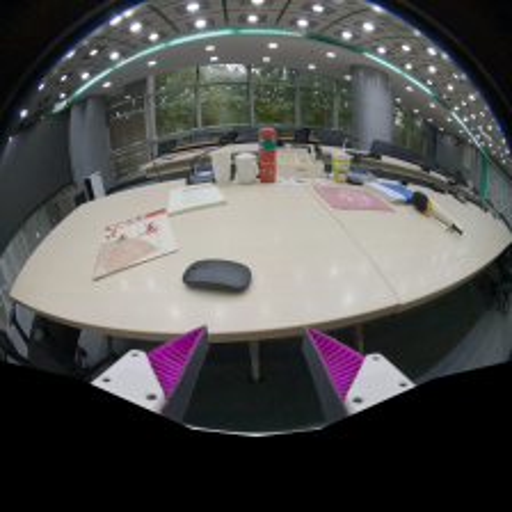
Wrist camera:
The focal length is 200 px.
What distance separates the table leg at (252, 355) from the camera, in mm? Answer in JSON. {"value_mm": 824}
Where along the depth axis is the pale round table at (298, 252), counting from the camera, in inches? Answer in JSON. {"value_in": 14.8}
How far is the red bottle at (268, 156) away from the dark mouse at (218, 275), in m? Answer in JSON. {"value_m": 0.580}
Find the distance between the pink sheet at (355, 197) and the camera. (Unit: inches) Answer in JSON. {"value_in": 25.0}
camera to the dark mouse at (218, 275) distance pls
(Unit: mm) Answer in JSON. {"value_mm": 300}
